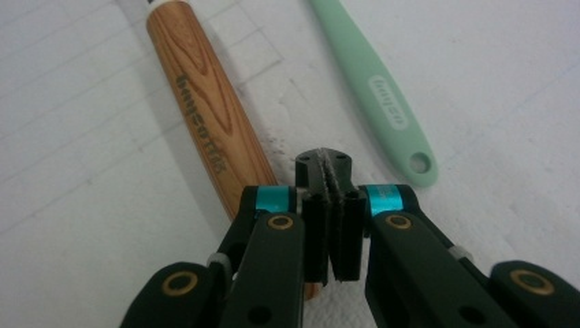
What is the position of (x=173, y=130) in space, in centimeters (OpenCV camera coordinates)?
(-4.9, -1.4, 12.4)

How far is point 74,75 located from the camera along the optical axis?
0.134 meters

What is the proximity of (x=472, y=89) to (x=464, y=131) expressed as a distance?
0.020m

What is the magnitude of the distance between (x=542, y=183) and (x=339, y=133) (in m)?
0.077

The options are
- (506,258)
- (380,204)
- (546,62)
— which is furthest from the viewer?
(546,62)

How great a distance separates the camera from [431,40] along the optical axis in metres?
0.129

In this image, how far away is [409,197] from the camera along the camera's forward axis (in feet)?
0.264

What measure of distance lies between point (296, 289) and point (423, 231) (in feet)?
0.112

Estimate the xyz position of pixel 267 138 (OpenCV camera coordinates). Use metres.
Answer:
(-0.009, -0.010, 0.120)

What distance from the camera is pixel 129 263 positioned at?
0.360ft

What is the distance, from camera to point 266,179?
0.325ft

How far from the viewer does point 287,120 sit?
122 mm

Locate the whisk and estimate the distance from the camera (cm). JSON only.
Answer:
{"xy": [212, 115], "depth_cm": 11.4}

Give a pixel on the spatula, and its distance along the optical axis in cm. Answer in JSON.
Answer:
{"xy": [372, 85], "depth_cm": 11.8}

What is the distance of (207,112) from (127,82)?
0.047 meters

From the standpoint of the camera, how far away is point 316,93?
0.125 meters

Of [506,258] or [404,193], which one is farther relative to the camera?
[506,258]

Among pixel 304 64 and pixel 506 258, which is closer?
pixel 506 258

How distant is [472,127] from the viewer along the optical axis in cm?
11.7
